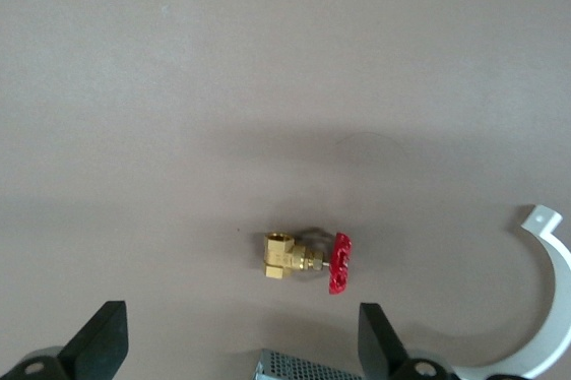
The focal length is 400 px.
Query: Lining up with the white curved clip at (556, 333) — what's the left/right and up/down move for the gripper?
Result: 28 centimeters to the right / 10 centimeters down.
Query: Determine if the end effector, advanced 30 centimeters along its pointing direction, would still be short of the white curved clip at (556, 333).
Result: Nope.
